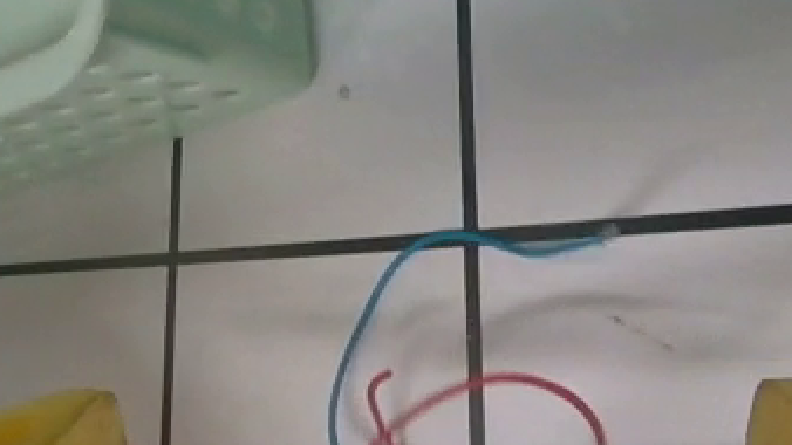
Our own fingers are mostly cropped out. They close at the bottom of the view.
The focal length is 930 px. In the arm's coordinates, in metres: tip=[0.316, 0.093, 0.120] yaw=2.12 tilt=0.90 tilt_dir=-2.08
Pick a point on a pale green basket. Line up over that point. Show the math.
Pale green basket: pixel (207, 26)
Where the gripper would land: (726, 397)
Error right in the image ≈ -0.098 m
Error up in the image ≈ 0.083 m
Image right, in the arm's axes = (cos(yaw), sin(yaw)) = (cos(2.12), sin(2.12)) = (-0.522, 0.853)
Image up, in the arm's axes = (-sin(yaw), cos(yaw)) = (-0.853, -0.522)
Move = error right · image right + error up · image up = -0.098 · (-0.522, 0.853) + 0.083 · (-0.853, -0.522) = (-0.020, -0.127) m
Goal = tip + move = (0.316, 0.093) + (-0.020, -0.127) = (0.296, -0.034) m
Length of the move = √((-0.020)² + (-0.127)²) = 0.129 m
Already lined up (within 0.02 m)? 0.129 ≥ 0.02, so no
